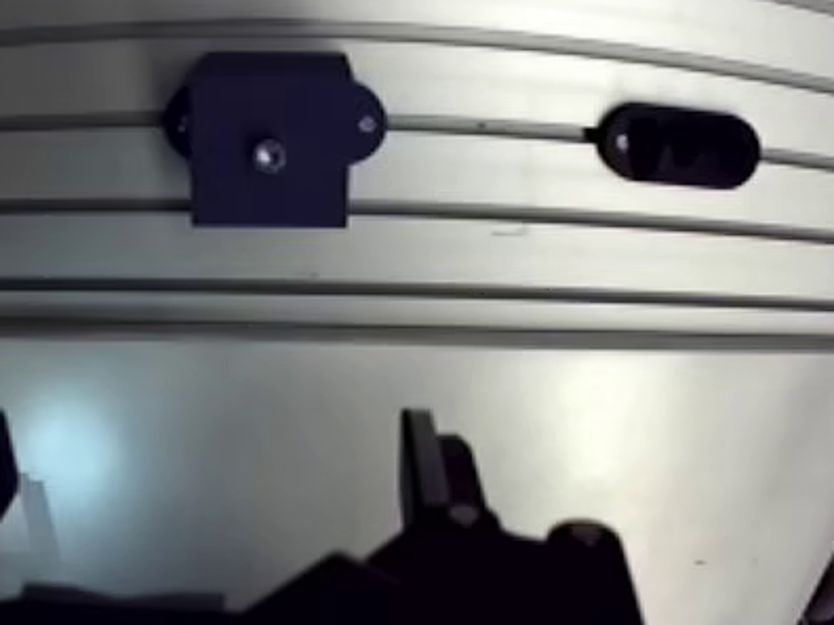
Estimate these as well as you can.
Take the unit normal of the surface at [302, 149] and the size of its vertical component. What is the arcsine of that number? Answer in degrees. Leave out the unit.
90
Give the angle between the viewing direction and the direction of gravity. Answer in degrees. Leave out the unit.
25
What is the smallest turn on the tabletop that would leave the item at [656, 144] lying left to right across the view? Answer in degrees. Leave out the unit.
0
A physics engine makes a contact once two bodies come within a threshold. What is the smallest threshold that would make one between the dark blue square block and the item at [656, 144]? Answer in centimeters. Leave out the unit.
12
